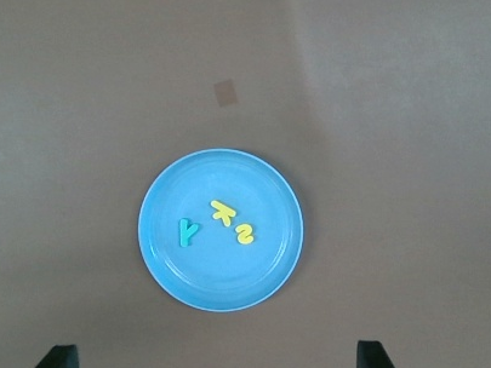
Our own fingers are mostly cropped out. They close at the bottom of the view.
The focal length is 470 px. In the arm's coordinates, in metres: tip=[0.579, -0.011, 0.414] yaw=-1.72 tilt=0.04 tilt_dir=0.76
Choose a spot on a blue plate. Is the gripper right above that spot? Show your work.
Blue plate: at (222, 285)
Where the gripper would land: (252, 203)
Offset right in the picture: about -0.038 m
Offset up in the picture: about -0.101 m
Picture right, in the arm's axes = (cos(yaw), sin(yaw)) = (cos(-1.72), sin(-1.72)) = (-0.149, -0.989)
Picture up, in the arm's axes = (-sin(yaw), cos(yaw)) = (0.989, -0.149)
Move = offset right * picture right + offset up * picture up = -0.038 * (-0.149, -0.989) + (-0.101) * (0.989, -0.149) = (-0.094, 0.053) m
Goal = tip + move = (0.579, -0.011) + (-0.094, 0.053) = (0.485, 0.042) m
Length of the move = sqrt((-0.094)^2 + 0.053^2) = 0.108 m
Lined up (within 0.02 m)? 0.108 >= 0.02, so no
